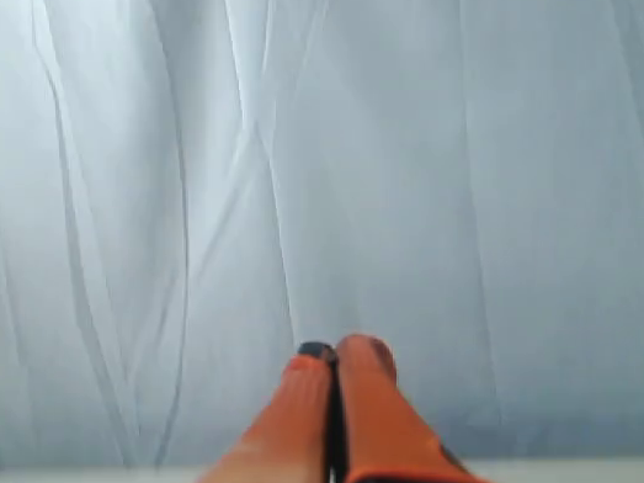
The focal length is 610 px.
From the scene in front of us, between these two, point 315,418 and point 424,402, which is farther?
point 424,402

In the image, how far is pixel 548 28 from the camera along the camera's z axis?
616 mm

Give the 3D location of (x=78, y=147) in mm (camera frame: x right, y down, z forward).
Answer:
(-287, -111, 725)

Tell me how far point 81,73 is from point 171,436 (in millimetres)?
470

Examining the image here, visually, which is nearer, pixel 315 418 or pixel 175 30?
pixel 315 418

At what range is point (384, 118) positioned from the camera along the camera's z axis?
66.7 cm

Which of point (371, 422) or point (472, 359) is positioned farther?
point (472, 359)

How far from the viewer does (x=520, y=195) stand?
2.181 feet

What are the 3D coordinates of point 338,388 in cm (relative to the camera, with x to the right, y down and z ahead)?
(0.3, 2.4, 10.0)

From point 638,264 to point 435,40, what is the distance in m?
0.329

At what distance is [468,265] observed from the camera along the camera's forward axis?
2.273 ft

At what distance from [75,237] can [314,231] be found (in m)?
0.299

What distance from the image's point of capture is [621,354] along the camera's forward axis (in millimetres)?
685

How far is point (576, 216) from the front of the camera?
660 mm

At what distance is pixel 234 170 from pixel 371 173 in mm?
160

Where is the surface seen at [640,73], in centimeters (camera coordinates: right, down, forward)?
(32.7, -17.2, 61.4)

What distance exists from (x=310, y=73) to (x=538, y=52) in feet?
0.792

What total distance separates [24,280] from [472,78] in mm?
603

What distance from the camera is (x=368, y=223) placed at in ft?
2.302

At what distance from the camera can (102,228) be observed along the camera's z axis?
753 millimetres

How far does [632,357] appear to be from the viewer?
26.90 inches
